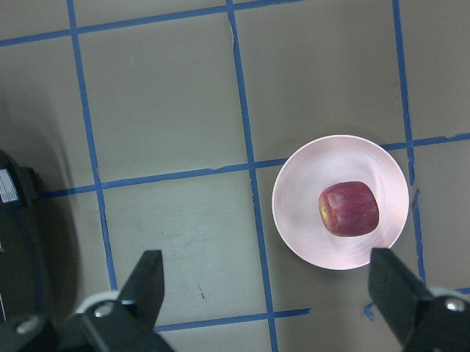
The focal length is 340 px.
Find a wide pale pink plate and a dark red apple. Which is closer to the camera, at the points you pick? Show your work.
Wide pale pink plate: pixel (332, 160), depth ~ 51.2 cm
Dark red apple: pixel (348, 208), depth ~ 44.4 cm
Comparison: 44.4 < 51.2
Closer to the camera: dark red apple
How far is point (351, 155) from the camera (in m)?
0.508
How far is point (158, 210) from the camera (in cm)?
53.0
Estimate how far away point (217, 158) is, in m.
0.523
